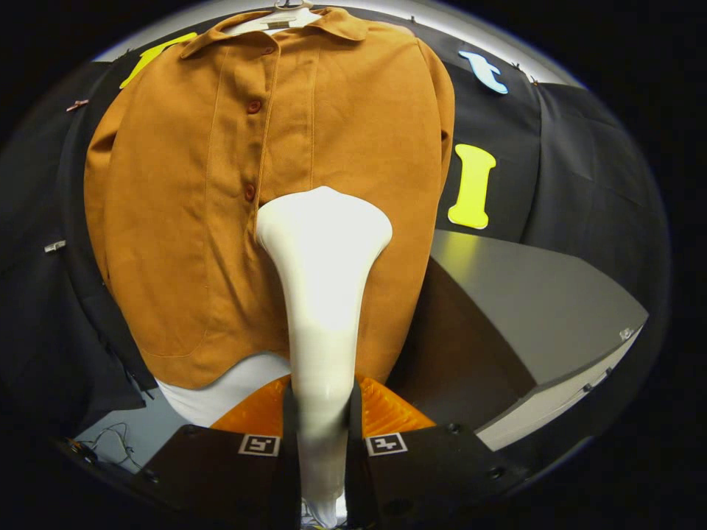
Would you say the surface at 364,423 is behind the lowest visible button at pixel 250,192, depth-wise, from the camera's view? nope
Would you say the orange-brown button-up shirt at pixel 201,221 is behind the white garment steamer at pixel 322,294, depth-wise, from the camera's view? yep
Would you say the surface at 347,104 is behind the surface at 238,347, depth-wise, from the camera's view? nope
